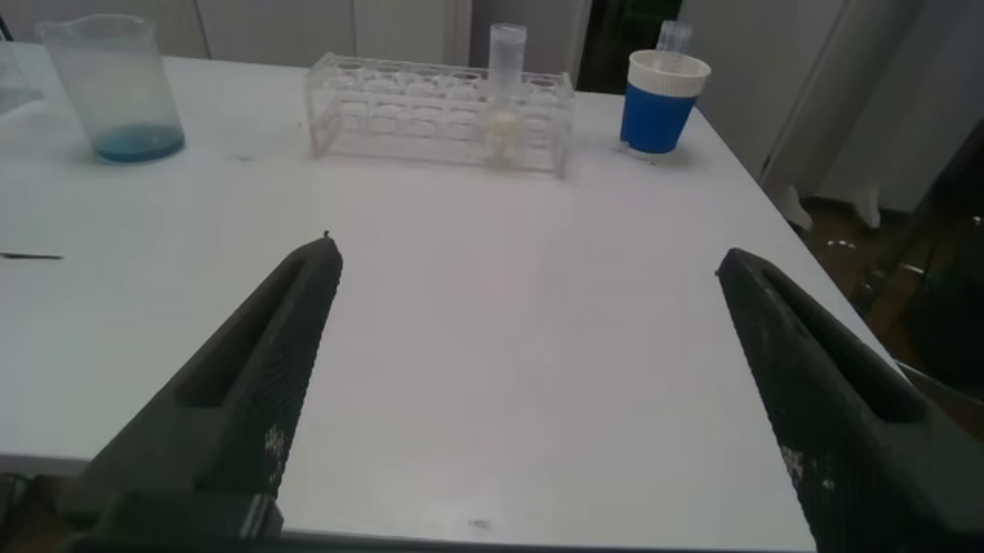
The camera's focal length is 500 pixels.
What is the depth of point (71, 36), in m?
0.39
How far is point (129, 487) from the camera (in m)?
0.06
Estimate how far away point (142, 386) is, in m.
0.26
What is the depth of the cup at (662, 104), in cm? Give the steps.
Actual size ≈ 6.2 cm
Opposite edges: (626, 100), (691, 108)
Size in pixels = √((691 - 626)² + (108 - 100)²) = 65 px
Depth = focal length · actual size / size in pixels = 500 · 6.2 / 65 = 47.7 cm
